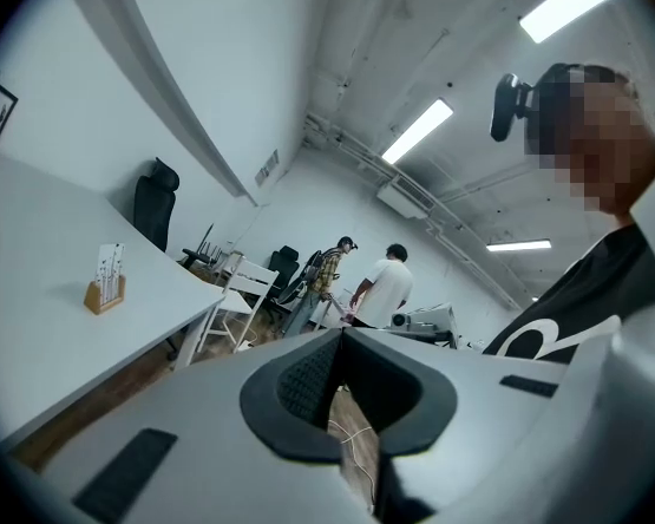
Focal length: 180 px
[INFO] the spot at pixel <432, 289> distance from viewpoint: 3.56 m
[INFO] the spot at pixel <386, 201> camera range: 3.11 m
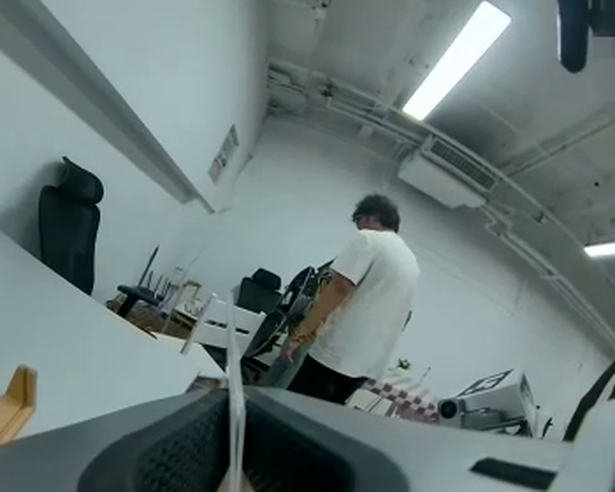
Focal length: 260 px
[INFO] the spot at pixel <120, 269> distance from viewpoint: 1.54 m
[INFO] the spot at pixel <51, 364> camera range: 0.25 m
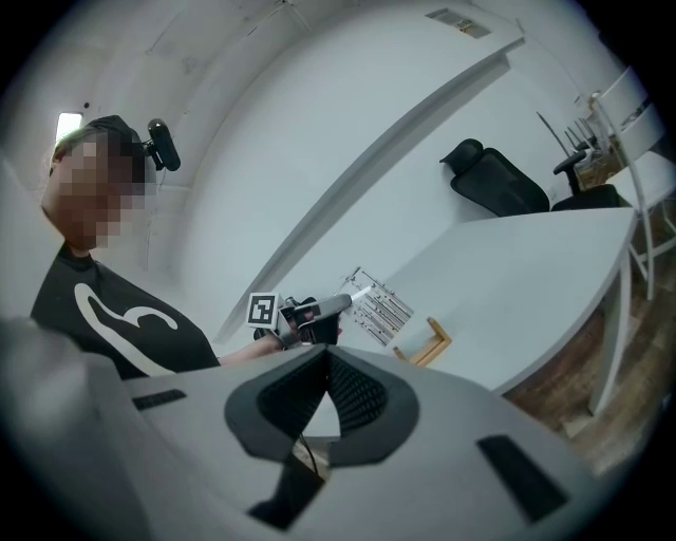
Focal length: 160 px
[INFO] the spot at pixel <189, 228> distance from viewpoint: 1.51 m
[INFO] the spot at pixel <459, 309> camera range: 0.32 m
